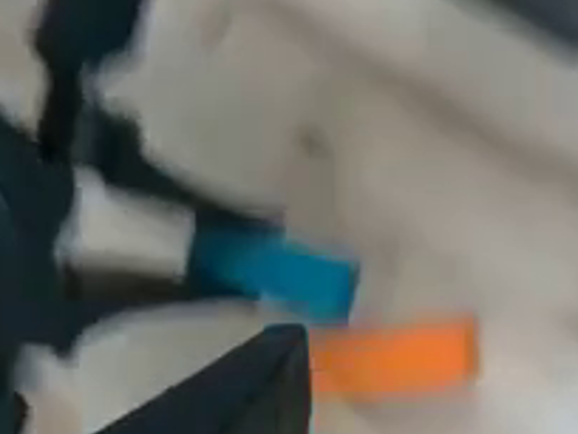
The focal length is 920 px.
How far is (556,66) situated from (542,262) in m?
0.077

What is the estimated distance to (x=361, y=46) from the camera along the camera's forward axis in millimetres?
397

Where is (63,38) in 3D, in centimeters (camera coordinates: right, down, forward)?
(-6.9, -5.7, 31.3)

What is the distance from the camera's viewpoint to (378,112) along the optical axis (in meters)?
0.391

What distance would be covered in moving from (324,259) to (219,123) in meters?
0.115

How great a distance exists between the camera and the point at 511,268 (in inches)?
13.89

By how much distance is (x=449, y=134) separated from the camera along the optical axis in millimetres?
372

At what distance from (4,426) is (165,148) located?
0.533 ft

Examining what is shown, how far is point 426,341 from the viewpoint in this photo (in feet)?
1.174

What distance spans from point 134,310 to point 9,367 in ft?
0.143

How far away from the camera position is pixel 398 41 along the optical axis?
15.28 inches

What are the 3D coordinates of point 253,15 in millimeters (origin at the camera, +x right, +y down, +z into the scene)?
(-14, -91, 429)

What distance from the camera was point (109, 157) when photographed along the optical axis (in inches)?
12.93

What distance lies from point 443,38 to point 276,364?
0.303 metres

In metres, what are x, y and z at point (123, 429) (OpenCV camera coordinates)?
(-0.013, 0.018, 0.082)

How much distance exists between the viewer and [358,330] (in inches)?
15.18

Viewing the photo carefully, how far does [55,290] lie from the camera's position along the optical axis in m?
0.320

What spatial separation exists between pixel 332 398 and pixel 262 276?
0.231ft
